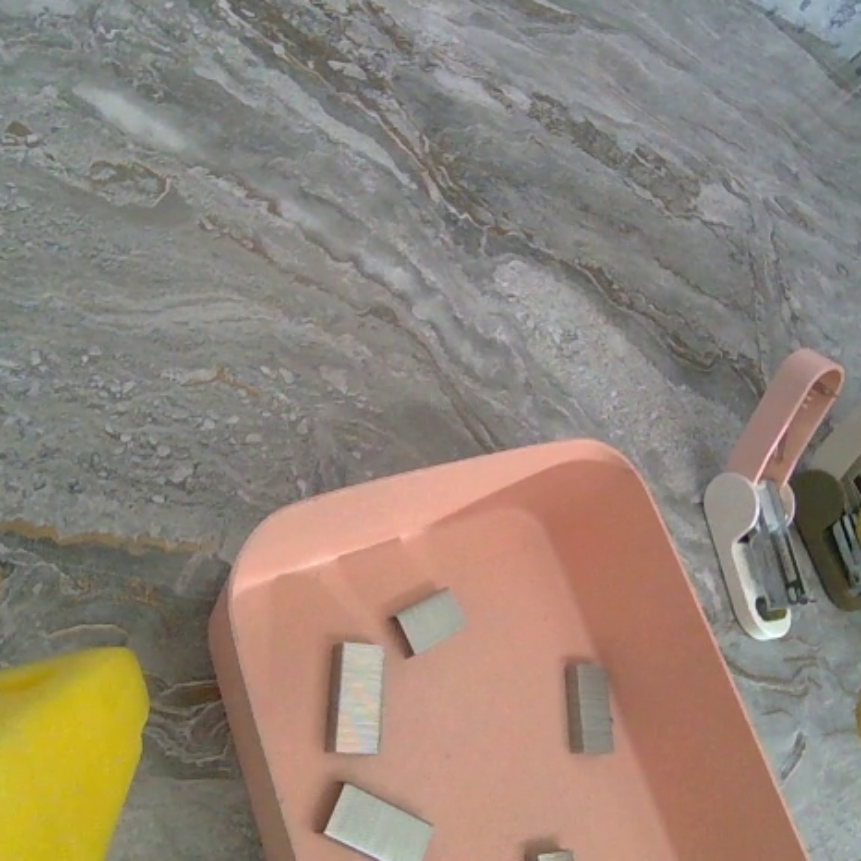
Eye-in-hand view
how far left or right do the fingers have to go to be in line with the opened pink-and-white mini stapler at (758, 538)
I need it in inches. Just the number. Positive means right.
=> +4.1
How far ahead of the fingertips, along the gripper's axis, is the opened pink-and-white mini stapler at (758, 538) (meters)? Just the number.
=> 0.173
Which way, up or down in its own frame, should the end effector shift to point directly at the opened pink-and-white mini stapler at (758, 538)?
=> down
